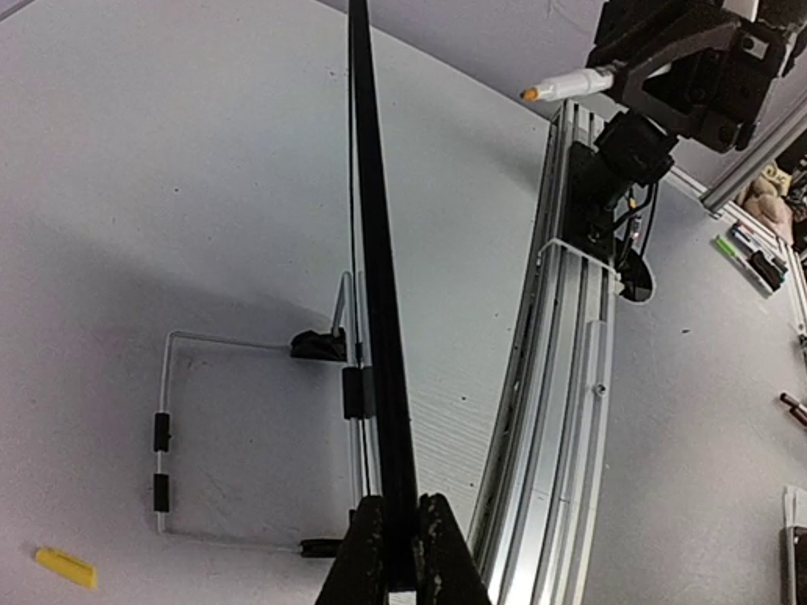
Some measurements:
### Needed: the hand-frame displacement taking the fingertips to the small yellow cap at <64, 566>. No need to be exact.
220 mm left; 207 mm down; 71 mm forward.

